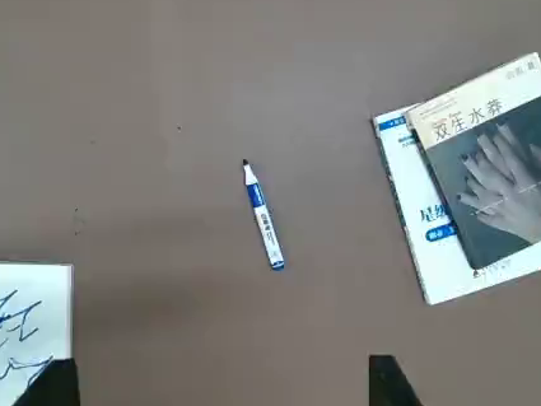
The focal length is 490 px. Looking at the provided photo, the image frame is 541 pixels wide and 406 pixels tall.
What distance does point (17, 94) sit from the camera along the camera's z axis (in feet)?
1.850

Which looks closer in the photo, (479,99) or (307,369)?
(479,99)

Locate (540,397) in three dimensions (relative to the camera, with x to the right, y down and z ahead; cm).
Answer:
(34.0, 24.6, 63.7)

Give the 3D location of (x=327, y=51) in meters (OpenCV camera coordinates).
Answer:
(0.068, -0.181, 0.584)

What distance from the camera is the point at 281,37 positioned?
579 mm

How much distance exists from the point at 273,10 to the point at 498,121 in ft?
0.965

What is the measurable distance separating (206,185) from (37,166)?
202 mm

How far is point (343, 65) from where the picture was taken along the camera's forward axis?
58.6 cm

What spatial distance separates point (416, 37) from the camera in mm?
590

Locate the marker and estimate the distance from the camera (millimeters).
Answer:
(265,215), 582 millimeters

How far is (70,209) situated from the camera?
1.899 feet

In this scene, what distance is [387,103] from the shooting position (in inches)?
23.37

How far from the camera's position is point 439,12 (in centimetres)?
58.9

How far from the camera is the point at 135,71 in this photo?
57.1cm

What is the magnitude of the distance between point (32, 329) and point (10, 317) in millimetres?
29

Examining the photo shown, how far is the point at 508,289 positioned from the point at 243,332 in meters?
0.333
